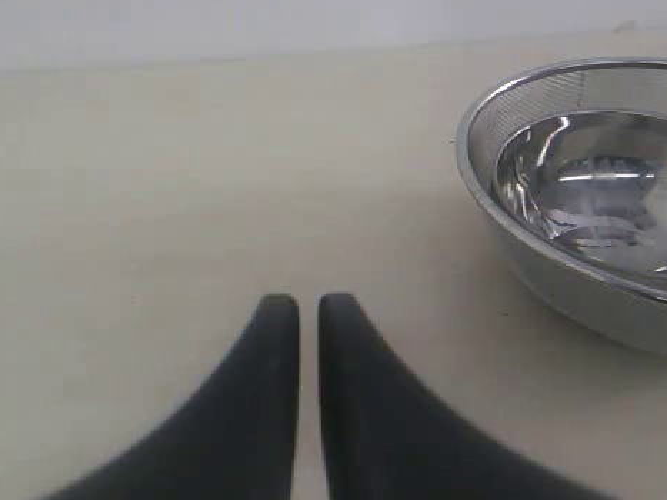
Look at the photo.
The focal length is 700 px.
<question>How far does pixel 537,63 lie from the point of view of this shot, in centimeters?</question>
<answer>65.2 centimeters</answer>
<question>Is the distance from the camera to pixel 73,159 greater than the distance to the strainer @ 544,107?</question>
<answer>yes</answer>
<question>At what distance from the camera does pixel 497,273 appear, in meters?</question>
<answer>0.414 meters</answer>
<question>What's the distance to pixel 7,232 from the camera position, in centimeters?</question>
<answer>45.3 centimeters</answer>
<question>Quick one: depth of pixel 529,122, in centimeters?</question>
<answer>41.2 centimeters</answer>
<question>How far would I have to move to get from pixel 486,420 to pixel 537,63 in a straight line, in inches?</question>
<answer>16.7 inches</answer>
